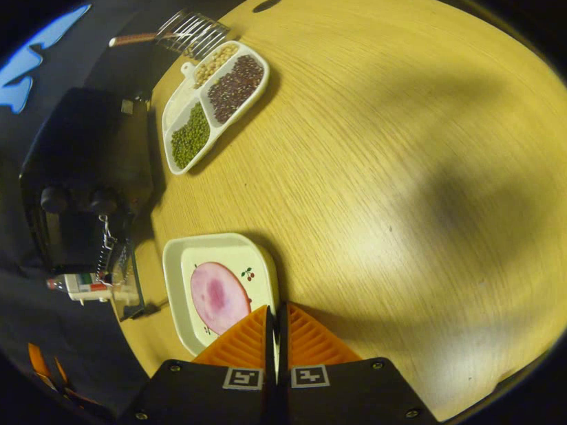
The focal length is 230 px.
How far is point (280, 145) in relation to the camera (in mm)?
155

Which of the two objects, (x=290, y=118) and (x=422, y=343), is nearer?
(x=422, y=343)

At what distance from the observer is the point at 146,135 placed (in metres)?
0.28

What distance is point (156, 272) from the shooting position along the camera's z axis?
276 mm

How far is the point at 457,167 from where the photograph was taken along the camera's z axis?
88mm

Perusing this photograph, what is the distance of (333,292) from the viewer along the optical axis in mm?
128

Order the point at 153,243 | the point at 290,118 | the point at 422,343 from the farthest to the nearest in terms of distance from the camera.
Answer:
the point at 153,243 > the point at 290,118 > the point at 422,343

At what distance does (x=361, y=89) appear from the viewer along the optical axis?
11.8 centimetres

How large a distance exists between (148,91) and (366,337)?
1.893 ft

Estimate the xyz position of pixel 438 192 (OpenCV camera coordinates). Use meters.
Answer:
(0.082, -0.012, 0.095)

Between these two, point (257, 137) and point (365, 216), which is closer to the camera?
point (365, 216)

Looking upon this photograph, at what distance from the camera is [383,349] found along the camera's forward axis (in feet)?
0.34

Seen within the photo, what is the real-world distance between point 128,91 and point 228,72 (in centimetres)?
34.4

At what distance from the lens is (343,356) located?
0.08 metres

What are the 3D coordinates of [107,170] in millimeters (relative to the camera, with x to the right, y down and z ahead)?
(-211, -59, 200)

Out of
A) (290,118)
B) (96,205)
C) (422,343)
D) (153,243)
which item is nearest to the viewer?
(422,343)

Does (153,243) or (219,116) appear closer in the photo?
(219,116)

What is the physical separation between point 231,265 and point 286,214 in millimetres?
67

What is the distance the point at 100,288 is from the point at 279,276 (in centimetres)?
54.2

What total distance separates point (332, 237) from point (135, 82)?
1.663 ft

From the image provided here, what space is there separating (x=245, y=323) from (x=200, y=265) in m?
0.10

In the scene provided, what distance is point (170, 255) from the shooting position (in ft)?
0.67

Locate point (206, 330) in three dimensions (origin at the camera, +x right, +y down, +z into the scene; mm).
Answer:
(-78, 139, 188)
